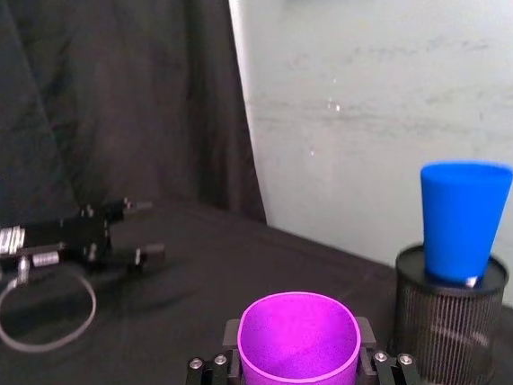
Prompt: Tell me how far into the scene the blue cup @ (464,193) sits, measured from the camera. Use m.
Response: Looks like 0.241 m.

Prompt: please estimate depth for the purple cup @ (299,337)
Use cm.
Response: About 16.9 cm from the camera.

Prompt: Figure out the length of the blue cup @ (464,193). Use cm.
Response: My estimate is 9.7 cm.

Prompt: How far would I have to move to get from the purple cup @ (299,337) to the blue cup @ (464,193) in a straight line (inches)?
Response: Roughly 6.2 in in a straight line.

